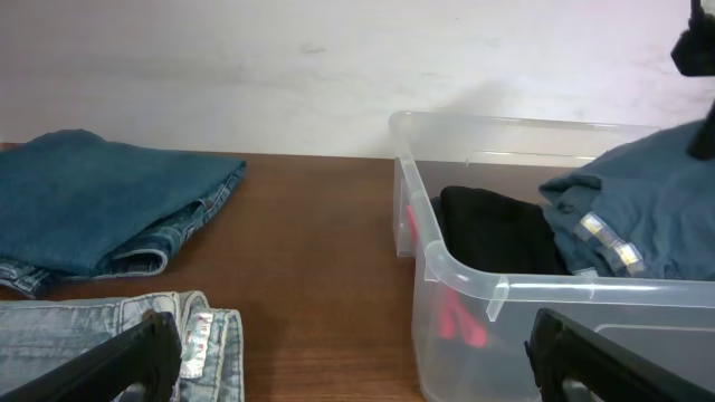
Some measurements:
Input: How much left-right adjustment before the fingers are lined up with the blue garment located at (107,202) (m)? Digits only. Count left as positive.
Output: 0.252
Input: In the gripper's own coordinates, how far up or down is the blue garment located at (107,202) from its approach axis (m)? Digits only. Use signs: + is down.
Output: 0.087
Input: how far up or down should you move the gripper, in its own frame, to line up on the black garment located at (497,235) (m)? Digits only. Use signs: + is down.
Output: 0.099
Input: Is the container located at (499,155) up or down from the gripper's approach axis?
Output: down
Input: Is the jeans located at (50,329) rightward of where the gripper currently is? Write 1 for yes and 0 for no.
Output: 0
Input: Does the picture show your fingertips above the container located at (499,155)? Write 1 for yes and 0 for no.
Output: 0
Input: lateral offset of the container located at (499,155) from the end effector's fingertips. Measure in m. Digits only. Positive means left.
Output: -0.164
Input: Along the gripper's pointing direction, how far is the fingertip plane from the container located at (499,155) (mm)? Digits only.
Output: 333
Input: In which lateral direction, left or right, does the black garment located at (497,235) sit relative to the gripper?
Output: right
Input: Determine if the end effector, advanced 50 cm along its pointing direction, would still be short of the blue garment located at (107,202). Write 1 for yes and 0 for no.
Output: 0
